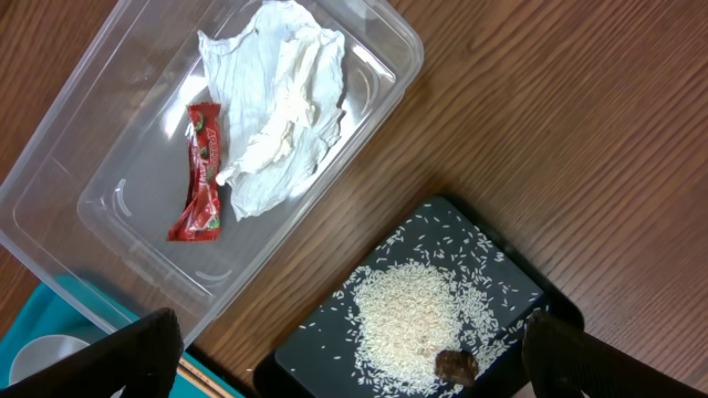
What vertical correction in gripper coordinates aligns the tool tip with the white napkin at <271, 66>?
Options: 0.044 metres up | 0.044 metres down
0.044 metres up
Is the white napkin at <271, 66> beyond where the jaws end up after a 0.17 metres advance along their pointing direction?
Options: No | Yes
Yes
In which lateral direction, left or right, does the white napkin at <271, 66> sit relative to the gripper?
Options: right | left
left
